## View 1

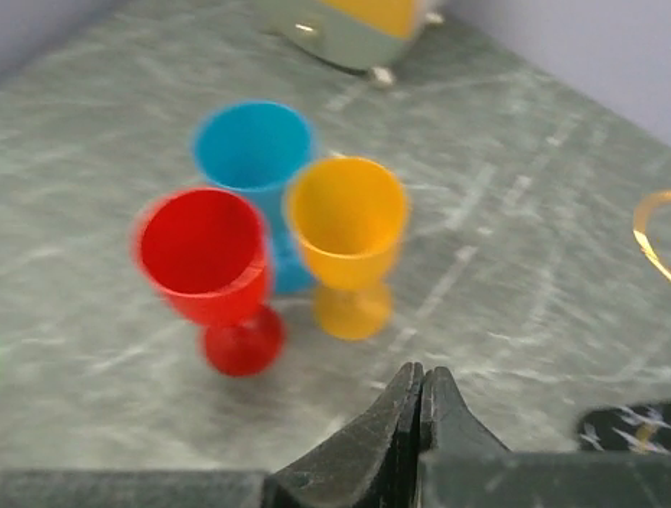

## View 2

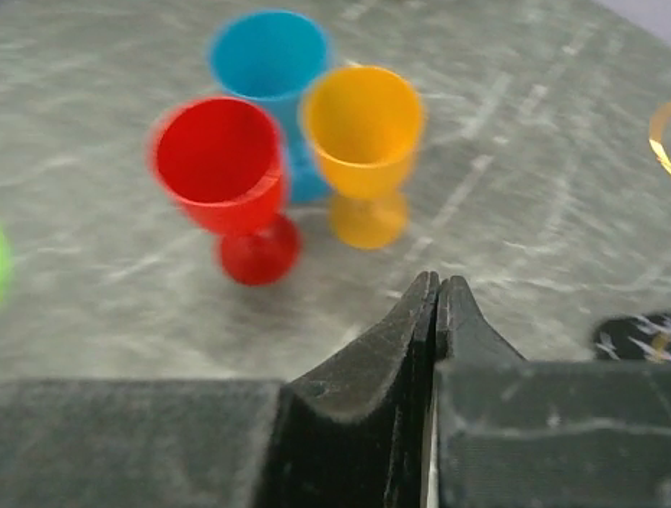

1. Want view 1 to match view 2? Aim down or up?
Down.
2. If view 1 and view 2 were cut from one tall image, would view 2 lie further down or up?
Down.
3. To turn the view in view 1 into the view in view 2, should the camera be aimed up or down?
Down.
